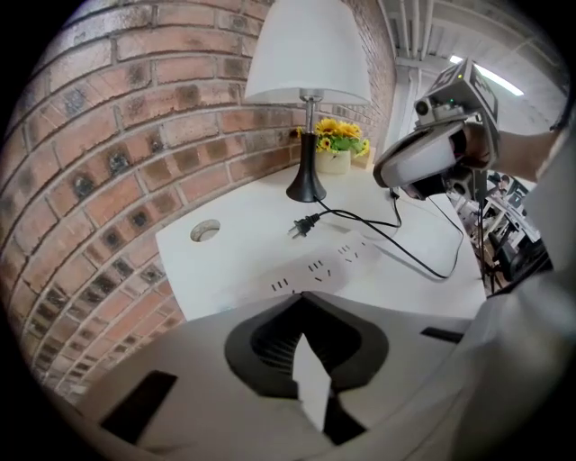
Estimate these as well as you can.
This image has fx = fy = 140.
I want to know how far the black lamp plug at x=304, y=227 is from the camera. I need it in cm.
20.1
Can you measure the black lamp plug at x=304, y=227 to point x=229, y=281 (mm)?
126
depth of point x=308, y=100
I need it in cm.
19.4
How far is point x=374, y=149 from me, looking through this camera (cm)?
51.1
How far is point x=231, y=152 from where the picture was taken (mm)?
281
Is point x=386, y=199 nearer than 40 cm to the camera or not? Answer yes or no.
yes
